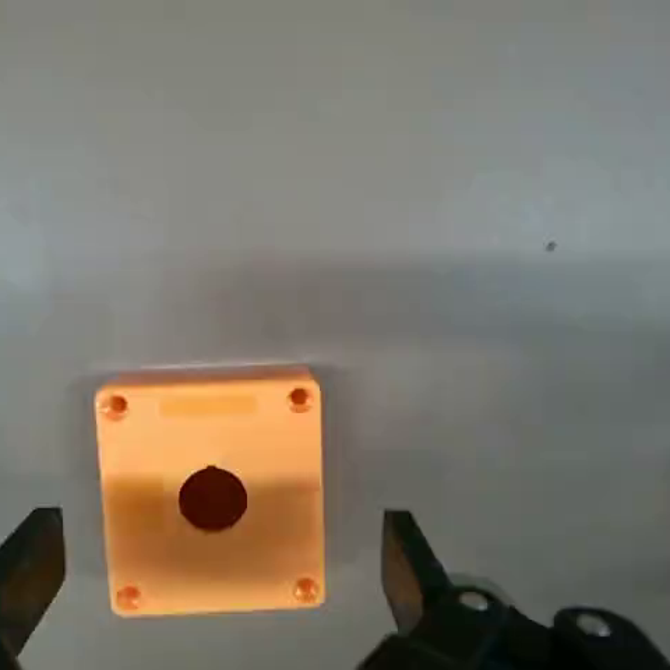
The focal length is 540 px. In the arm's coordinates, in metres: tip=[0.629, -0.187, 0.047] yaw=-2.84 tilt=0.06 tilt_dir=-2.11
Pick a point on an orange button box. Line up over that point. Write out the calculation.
Orange button box: at (208, 490)
Spot straight below the gripper: (228, 494)
Error right in the picture ≈ -0.006 m
Error up in the picture ≈ 0.001 m
Picture right, in the arm's axes = (cos(yaw), sin(yaw)) = (cos(-2.84), sin(-2.84)) = (-0.955, -0.297)
Picture up, in the arm's axes = (-sin(yaw), cos(yaw)) = (0.297, -0.955)
Move = error right × picture right + error up × picture up = -0.006 × (-0.955, -0.297) + 0.001 × (0.297, -0.955) = (0.006, 0.001) m
Target = tip + move = (0.629, -0.187) + (0.006, 0.001) = (0.635, -0.186) m
Length of the move = √(0.006² + 0.001²) = 0.006 m
Already lined up (within 0.02 m)? 0.006 < 0.02, so yes
